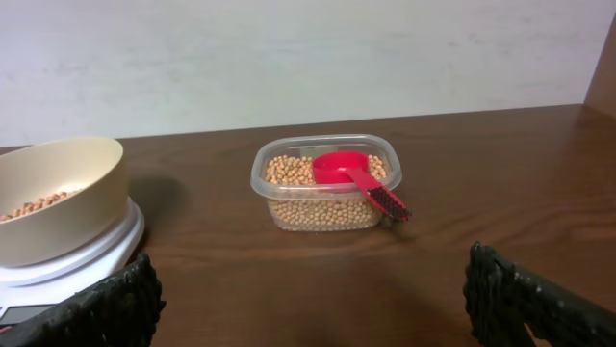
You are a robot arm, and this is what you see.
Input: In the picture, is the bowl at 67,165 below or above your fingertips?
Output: above
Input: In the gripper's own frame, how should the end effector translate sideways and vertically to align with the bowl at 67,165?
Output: left by 28.8cm and down by 7.6cm
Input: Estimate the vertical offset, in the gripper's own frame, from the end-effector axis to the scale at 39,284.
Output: down by 14.2cm
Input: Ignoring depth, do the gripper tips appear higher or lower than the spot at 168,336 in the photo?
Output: higher
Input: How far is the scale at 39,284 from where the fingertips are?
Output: about 31.7cm
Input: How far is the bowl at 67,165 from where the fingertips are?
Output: about 40.1cm
